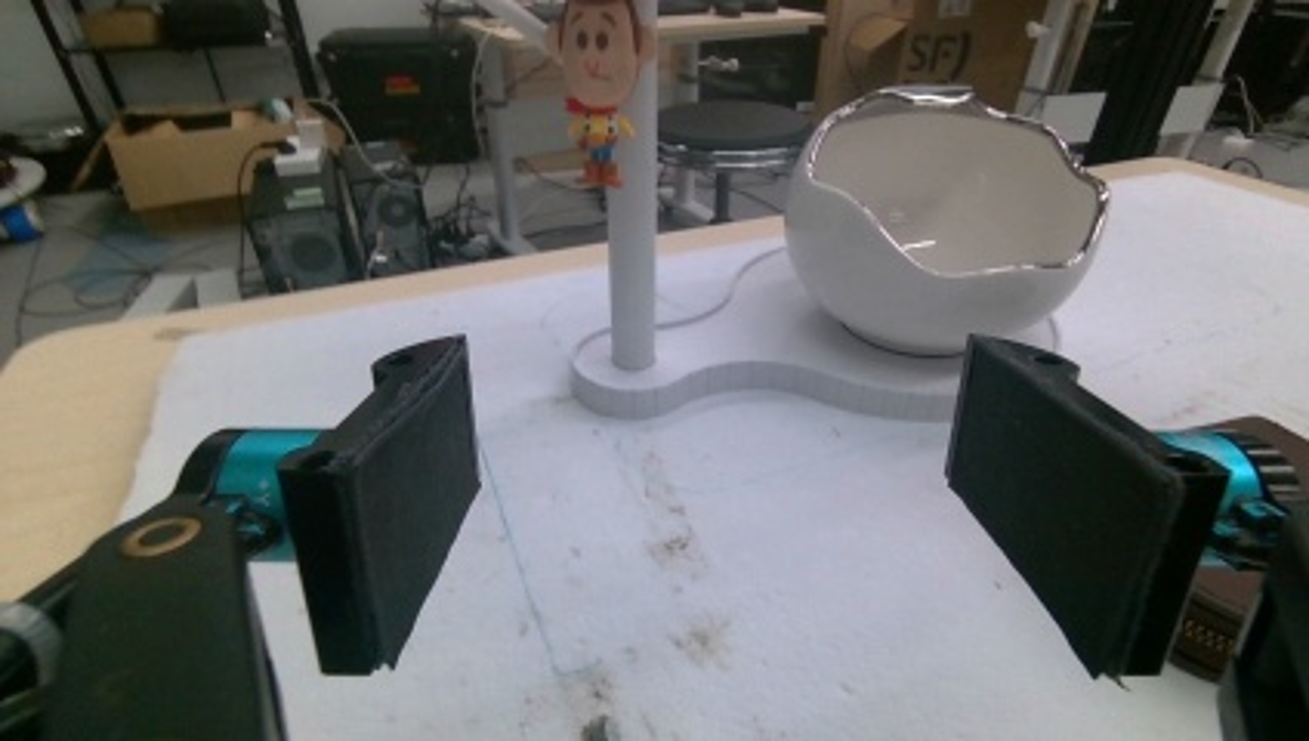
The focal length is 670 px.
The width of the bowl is 12.4 cm.
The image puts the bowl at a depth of 35.1 cm.
